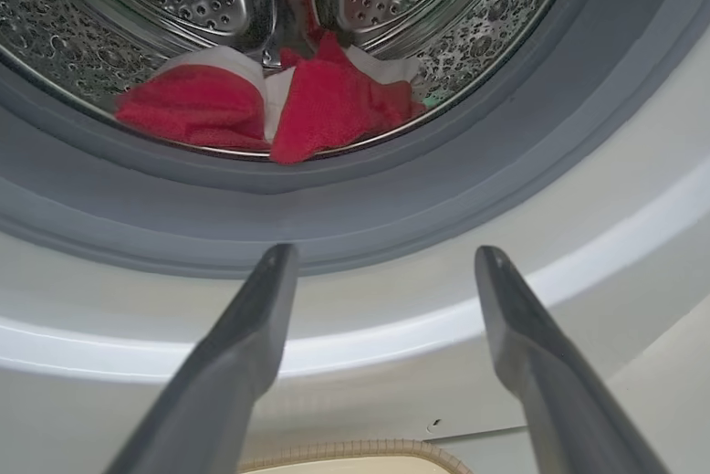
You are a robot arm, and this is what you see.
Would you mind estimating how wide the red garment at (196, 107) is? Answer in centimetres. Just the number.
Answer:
4.3
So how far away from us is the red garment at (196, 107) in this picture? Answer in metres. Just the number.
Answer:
0.228
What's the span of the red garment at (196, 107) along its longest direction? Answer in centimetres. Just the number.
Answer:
7.4
